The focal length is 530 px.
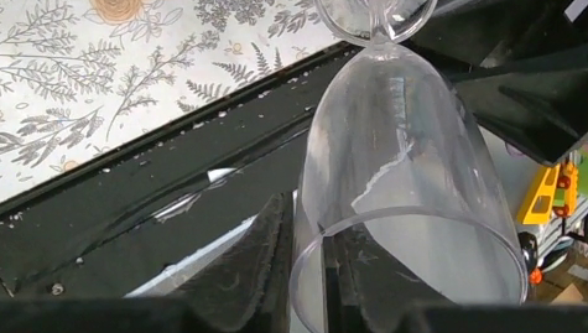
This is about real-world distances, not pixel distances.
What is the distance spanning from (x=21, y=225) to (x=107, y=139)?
91mm

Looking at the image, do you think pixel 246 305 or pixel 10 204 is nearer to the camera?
pixel 246 305

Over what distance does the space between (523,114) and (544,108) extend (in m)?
0.01

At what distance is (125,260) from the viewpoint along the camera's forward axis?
482 mm

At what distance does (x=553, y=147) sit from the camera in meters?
0.27

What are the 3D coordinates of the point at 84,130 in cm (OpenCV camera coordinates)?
(-16.4, -2.9, 42.7)

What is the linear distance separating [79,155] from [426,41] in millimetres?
286

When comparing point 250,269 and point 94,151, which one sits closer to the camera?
point 250,269

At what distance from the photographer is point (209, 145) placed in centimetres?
49.9

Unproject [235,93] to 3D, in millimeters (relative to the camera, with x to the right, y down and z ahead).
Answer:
(-56, -72, 520)

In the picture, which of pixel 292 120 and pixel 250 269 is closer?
pixel 250 269

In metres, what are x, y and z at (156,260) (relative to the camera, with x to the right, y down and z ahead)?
(-0.125, 0.086, 0.500)

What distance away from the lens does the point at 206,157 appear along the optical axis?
0.50 meters

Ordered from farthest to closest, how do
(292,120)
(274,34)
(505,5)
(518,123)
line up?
(292,120) > (274,34) > (505,5) > (518,123)

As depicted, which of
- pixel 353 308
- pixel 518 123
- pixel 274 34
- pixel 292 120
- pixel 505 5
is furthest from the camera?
pixel 292 120

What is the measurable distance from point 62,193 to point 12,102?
0.08m

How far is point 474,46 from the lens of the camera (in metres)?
0.31

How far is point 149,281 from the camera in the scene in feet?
1.65

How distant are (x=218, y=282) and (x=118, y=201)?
403 millimetres

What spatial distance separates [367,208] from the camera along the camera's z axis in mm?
127

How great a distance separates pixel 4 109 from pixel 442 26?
309mm

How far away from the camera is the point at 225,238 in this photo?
0.54 metres

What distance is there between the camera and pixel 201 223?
517 mm
